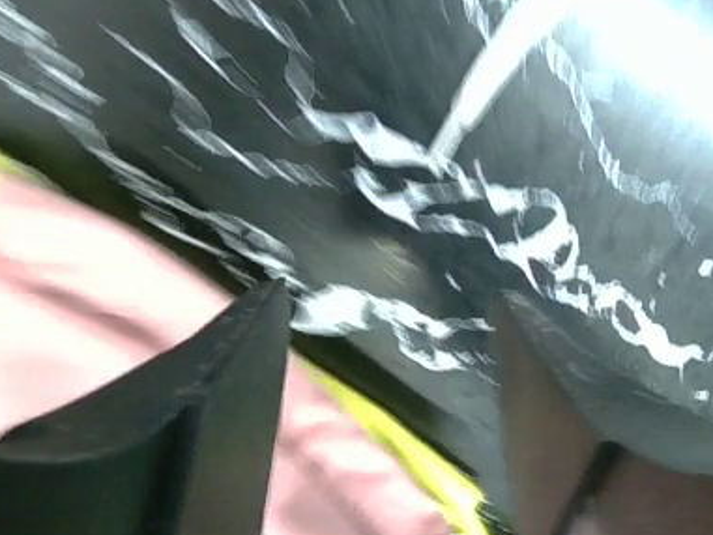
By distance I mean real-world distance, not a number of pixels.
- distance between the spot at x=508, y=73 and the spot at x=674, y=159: 62 mm
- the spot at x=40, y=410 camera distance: 227 mm
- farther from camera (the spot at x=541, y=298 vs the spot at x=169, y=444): The spot at x=541, y=298
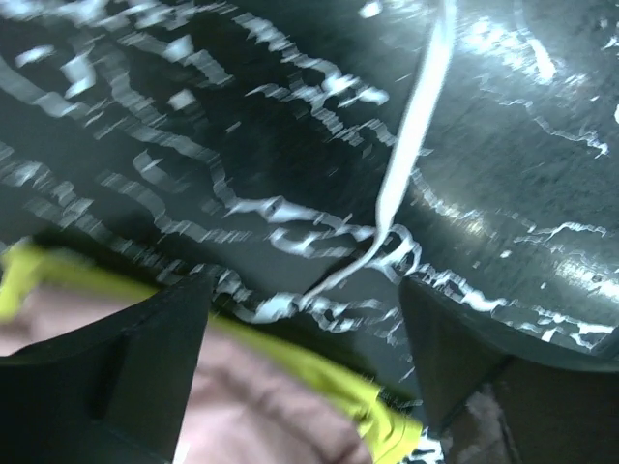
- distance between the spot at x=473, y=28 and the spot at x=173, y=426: 177 mm
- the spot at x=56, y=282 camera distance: 181 mm
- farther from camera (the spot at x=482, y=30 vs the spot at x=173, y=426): The spot at x=482, y=30
